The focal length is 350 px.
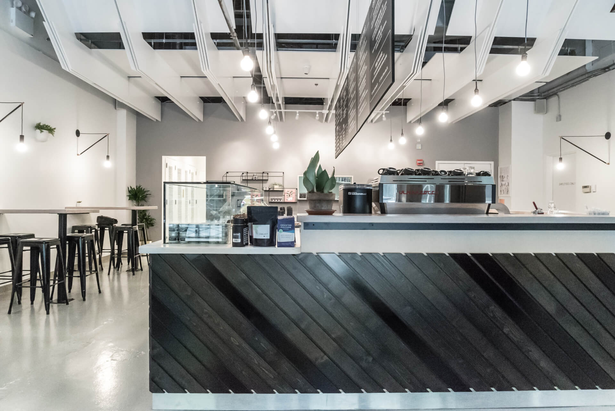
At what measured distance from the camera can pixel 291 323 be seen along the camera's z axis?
2.12 meters

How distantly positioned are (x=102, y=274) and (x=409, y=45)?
19.3ft

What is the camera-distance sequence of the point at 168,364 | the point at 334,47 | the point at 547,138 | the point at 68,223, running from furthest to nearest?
the point at 547,138
the point at 68,223
the point at 334,47
the point at 168,364

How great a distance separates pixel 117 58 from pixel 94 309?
3.87 meters

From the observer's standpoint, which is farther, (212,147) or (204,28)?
(212,147)

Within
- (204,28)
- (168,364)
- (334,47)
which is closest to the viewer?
(168,364)

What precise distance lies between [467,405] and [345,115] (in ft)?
10.9

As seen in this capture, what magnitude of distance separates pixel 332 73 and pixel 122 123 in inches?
191

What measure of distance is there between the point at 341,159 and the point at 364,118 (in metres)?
5.38

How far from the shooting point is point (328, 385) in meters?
2.14

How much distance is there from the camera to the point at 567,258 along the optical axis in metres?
2.16

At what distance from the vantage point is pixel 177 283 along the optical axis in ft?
6.90

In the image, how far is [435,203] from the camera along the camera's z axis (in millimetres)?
3145

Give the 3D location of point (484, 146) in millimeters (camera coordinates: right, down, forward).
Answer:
(4221, -1415, 8250)

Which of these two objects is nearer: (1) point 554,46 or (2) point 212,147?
(1) point 554,46

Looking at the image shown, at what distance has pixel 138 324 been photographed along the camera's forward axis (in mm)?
3500

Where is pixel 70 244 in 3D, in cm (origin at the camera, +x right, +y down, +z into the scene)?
(-306, 50, 448)

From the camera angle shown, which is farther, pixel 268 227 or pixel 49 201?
pixel 49 201

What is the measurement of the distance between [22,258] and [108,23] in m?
3.15

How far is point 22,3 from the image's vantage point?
181 inches

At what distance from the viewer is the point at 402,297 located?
2139mm

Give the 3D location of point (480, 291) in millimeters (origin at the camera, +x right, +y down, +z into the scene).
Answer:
(1072, 532, 2143)

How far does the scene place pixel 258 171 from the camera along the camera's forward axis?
822 cm
